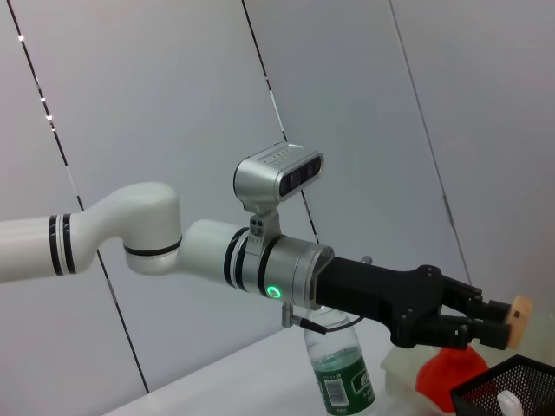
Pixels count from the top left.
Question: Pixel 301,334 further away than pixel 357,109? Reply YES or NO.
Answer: YES

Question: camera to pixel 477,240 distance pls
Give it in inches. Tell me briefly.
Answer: That's 26.7 inches.

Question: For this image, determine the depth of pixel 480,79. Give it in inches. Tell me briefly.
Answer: It's 23.3 inches away.

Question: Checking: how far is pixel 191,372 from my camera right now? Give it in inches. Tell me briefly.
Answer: Its depth is about 38.3 inches.

